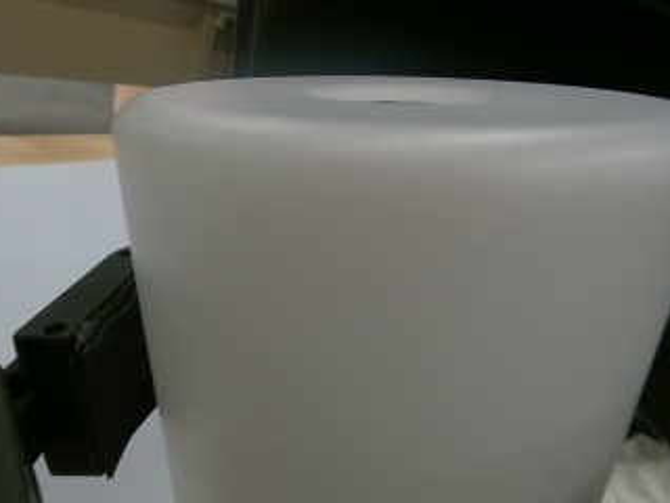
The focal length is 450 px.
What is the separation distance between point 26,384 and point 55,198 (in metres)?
0.310

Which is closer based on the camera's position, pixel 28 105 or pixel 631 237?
pixel 631 237

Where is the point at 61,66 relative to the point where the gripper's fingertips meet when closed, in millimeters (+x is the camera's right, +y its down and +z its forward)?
(-895, -608, 1327)

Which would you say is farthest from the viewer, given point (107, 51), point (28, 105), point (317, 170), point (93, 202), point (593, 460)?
point (28, 105)

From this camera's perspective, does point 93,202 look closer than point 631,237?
No

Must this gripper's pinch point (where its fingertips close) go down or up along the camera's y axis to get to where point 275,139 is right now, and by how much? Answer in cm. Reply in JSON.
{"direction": "up", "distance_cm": 1.7}

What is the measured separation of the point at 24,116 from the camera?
5.486 feet

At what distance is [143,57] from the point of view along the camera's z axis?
160.9 cm

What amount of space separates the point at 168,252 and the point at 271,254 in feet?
0.052

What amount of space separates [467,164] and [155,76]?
190.6 centimetres

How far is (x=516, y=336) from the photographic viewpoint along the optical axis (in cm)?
5.0

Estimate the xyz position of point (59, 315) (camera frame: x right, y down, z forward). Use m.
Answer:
(-0.043, 0.010, 0.070)

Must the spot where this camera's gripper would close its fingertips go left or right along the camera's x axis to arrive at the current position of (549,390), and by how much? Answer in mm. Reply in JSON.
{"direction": "right", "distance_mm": 17}

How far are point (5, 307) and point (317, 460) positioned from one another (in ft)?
0.794

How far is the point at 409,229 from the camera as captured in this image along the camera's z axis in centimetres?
4.4

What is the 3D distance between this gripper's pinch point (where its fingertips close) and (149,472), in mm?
142

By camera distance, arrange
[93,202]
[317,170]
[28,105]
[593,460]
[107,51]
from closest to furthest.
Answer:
[317,170], [593,460], [93,202], [107,51], [28,105]

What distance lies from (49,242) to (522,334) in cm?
31.1

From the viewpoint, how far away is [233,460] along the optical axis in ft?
0.213

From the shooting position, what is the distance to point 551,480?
62 millimetres

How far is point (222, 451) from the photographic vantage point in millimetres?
65

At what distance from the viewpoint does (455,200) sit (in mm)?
43

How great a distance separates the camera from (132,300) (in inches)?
3.07

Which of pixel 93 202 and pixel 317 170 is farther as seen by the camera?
pixel 93 202

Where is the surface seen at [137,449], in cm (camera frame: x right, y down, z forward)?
(-8.5, 8.5, 19.2)

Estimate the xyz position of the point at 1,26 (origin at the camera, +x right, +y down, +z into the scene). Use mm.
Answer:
(-947, -639, 1254)
